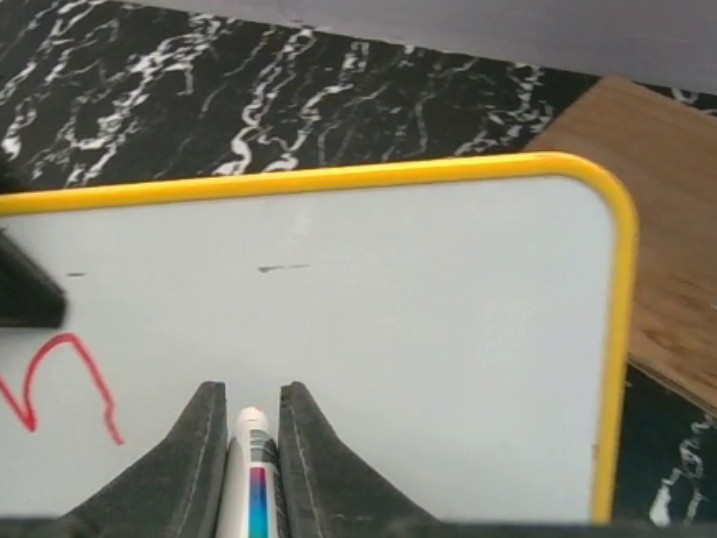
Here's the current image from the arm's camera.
please estimate depth for the surface at (227, 377)
Reply in plain English.
Estimated at 0.236 meters.
I need the actual distance from the surface at (594, 48) to the surface at (285, 354), not the on-screen one. Reply in plain English.
It's about 0.496 meters.
Depth reading at the surface at (231, 379)? Reply in plain English.
Depth: 0.236 meters.
Now find how far the surface at (53, 78) is from the surface at (231, 379). Reply in plain English.
About 0.571 meters, straight-line.
What depth does the camera see the surface at (594, 48) at? Reply in plain English.
I'd say 0.628 meters.
